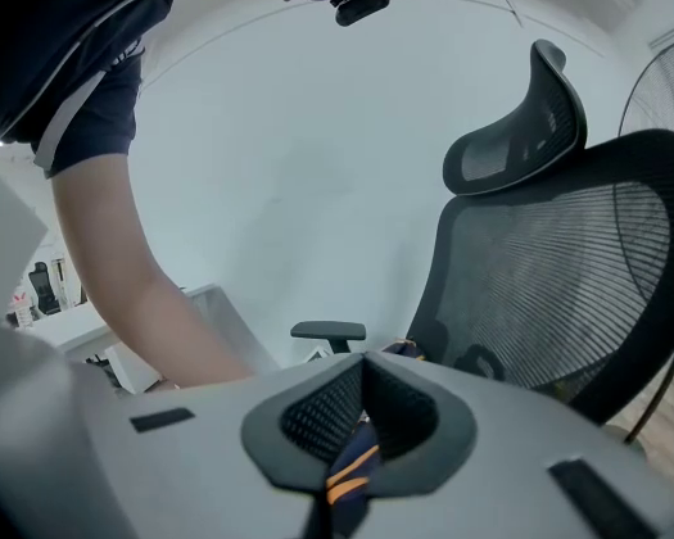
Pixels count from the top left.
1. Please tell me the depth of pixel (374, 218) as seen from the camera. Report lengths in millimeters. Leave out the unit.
622
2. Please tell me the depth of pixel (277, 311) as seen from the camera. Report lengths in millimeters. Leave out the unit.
747
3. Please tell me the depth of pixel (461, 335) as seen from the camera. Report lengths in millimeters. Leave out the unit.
291
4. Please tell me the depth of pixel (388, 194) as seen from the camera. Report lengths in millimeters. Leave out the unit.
599
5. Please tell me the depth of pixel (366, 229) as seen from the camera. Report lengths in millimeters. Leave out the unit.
632
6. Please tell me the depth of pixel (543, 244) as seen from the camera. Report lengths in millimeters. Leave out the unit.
146
